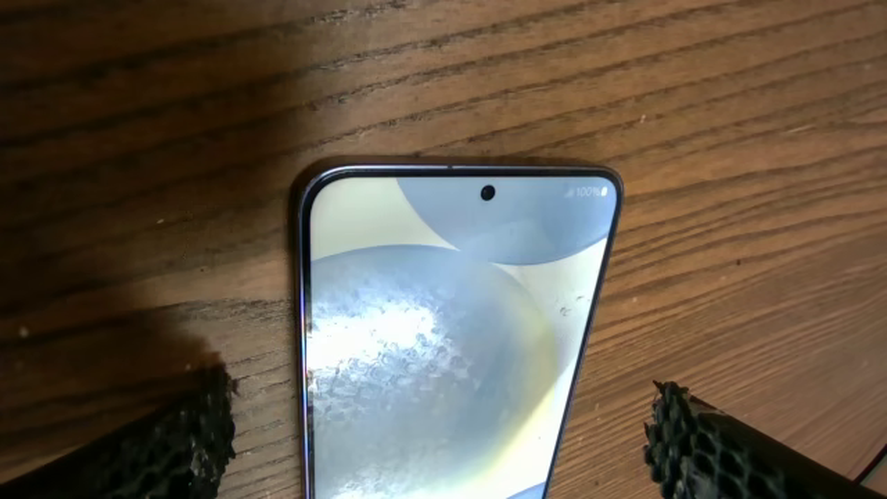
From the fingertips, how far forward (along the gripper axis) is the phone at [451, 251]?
around 1.7 cm
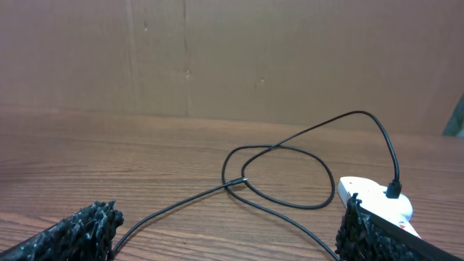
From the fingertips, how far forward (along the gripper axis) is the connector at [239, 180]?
around 24.7 cm
